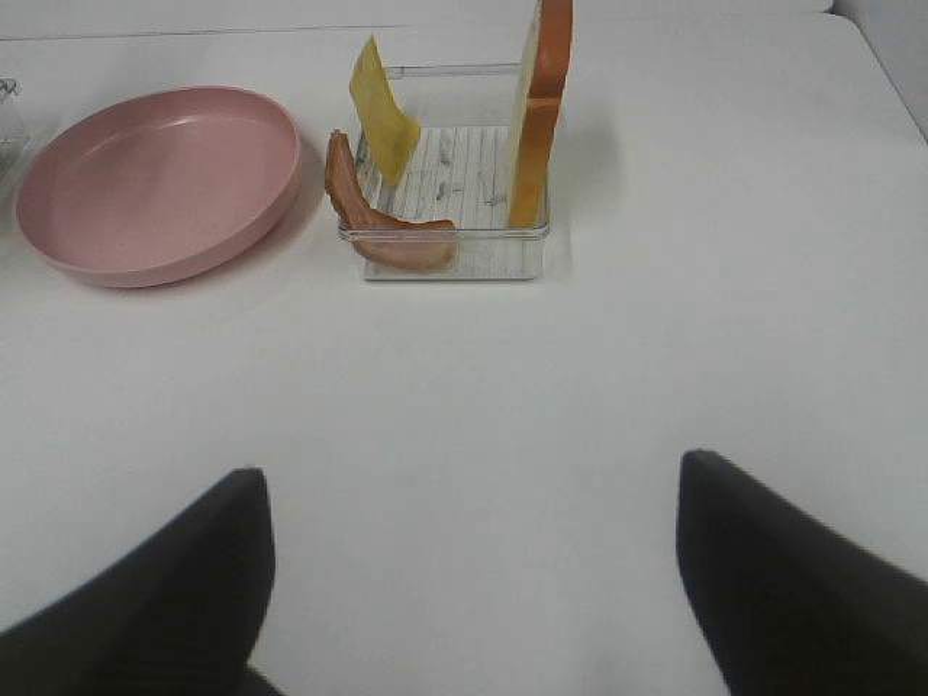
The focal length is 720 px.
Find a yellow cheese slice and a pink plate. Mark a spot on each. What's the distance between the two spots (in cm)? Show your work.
Yellow cheese slice: at (392, 134), depth ≈ 54.3 cm
Pink plate: at (166, 181), depth ≈ 54.9 cm
Gap in the image plane ≈ 17.4 cm
Depth gap = 54.9 − 54.3 = 0.6 cm
Distance = √(gap in the image plane² + depth gap²) = √(17.4² + 0.6²) = 17.4 cm
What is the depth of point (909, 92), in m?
0.569
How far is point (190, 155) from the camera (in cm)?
56.7
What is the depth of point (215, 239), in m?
0.505
